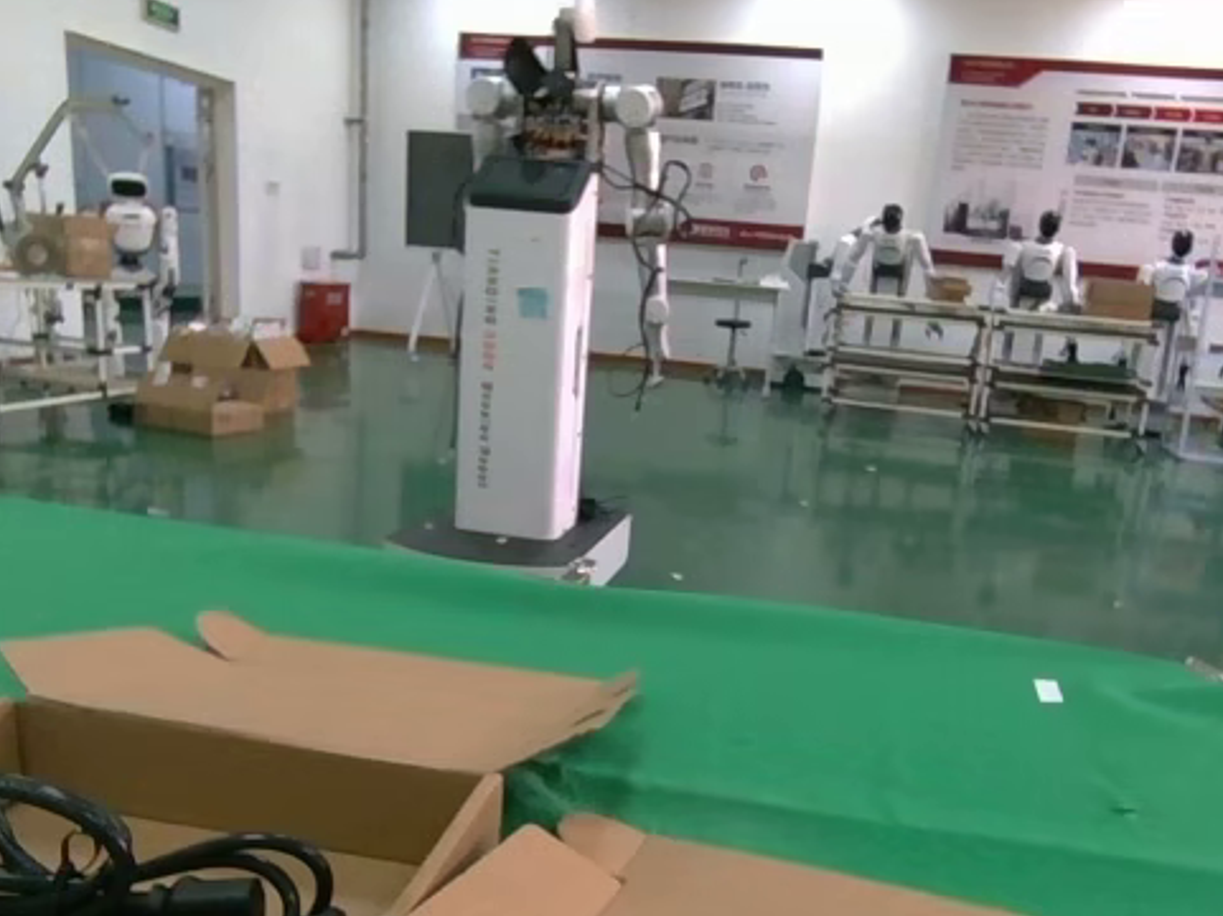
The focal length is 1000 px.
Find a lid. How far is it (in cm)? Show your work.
Pixel: (413, 708)
Edges: (6, 642), (589, 731)
Size in the image = √((589 - 6)² + (731 - 642)²) = 590 px
Physical size ≈ 32.6 cm
Depth = focal length × physical size / size in the image = 1000 × 32.6 / 590 = 55.3 cm
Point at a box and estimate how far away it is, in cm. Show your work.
Pixel: (1114, 298)
Edges: (1086, 295), (1149, 303)
Size in the image = √((1149 - 1086)² + (303 - 295)²) = 64 px
Physical size ≈ 36.3 cm
Depth = focal length × physical size / size in the image = 1000 × 36.3 / 64 = 567.2 cm
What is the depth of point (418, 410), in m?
5.52
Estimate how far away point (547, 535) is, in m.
2.69
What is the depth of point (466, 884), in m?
0.37
